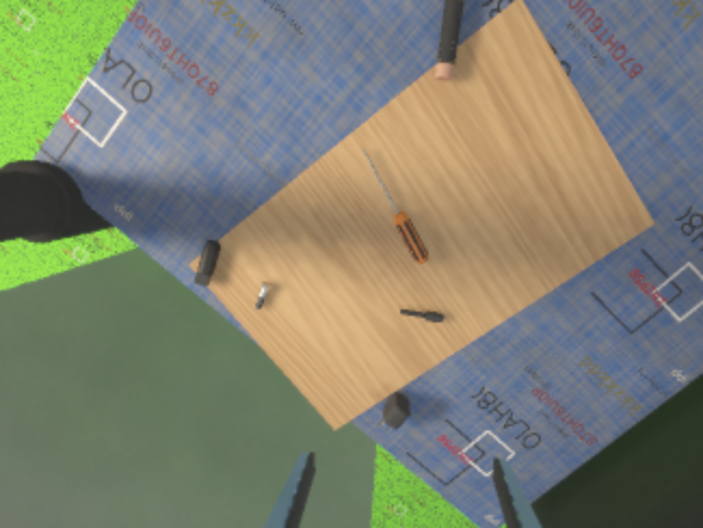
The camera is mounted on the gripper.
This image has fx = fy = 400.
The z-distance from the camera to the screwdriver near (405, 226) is 42.8 centimetres.
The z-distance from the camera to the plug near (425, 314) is 45.7 centimetres.
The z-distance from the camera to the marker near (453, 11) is 37.2 centimetres.
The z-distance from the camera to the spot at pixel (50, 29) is 108.1 centimetres.
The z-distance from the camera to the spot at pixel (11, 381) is 56.3 centimetres.
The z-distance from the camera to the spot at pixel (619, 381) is 45.9 centimetres.
